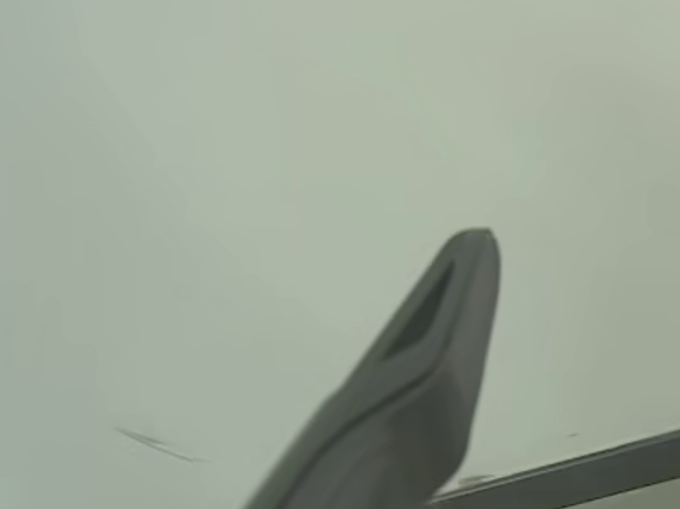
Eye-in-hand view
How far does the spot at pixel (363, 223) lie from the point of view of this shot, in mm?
461
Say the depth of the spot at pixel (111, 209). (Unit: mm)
491
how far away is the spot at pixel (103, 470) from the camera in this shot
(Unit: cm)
65.0
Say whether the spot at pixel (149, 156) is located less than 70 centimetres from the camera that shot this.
yes
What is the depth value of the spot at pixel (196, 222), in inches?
19.1
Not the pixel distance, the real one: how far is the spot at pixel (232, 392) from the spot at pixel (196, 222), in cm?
13.5
